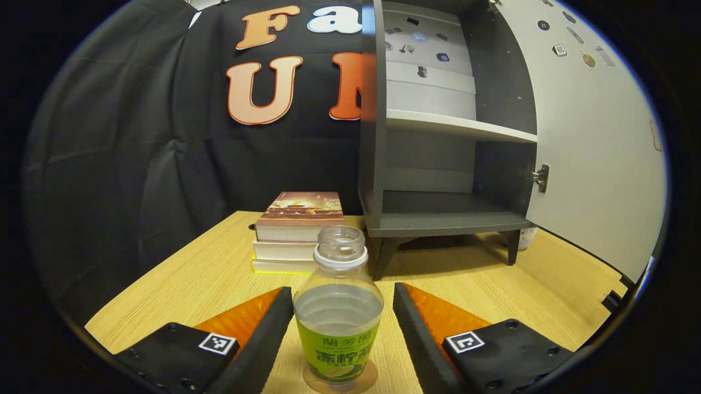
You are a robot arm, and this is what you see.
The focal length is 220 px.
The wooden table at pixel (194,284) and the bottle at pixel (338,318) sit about 14.5 in from each other.
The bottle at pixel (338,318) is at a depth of 4.6 in.
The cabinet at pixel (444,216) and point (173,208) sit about 37.6 in from each other.
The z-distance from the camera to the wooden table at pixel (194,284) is 12.1 in.
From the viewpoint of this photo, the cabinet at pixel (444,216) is 15.4 in away.
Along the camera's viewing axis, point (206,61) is 24.5 in out.
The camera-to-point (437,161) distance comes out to 23.1 in.
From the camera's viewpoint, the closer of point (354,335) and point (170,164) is point (354,335).
